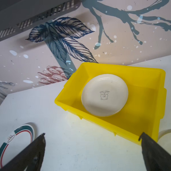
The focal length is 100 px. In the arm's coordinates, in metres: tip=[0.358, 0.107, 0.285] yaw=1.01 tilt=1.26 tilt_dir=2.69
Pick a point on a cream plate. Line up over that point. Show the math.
Cream plate: at (104, 95)
Going straight down, the gripper lands at: (121, 169)
Gap right in the image ≈ -0.022 m
Gap up in the image ≈ 0.232 m
Image right, in the arm's axes = (cos(yaw), sin(yaw)) = (cos(1.01), sin(1.01)) = (0.532, 0.847)
Image up, in the arm's axes = (-sin(yaw), cos(yaw)) = (-0.847, 0.532)
Move = gap right × image right + gap up × image up = -0.022 × (0.532, 0.847) + 0.232 × (-0.847, 0.532) = (-0.208, 0.105) m
New position = tip + move = (0.358, 0.107) + (-0.208, 0.105) = (0.150, 0.212) m
Length of the move = √((-0.208)² + 0.105²) = 0.233 m
Lined up before the move (within 0.02 m)? 0.233 ≥ 0.02, so no
